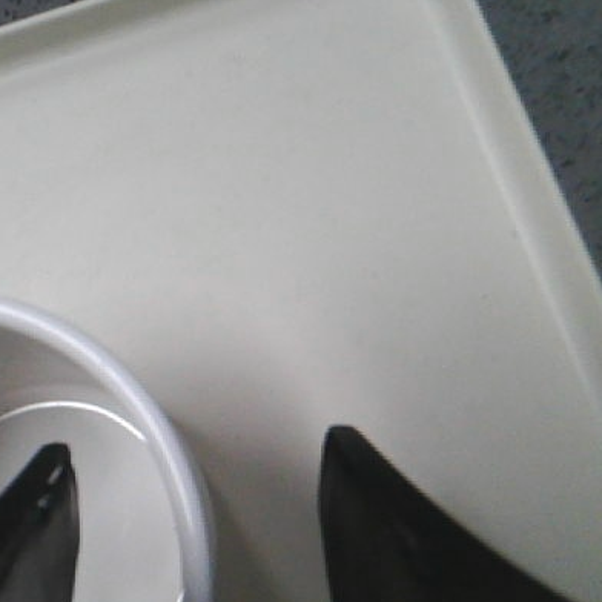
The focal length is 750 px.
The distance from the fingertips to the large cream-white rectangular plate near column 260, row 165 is 5 inches.
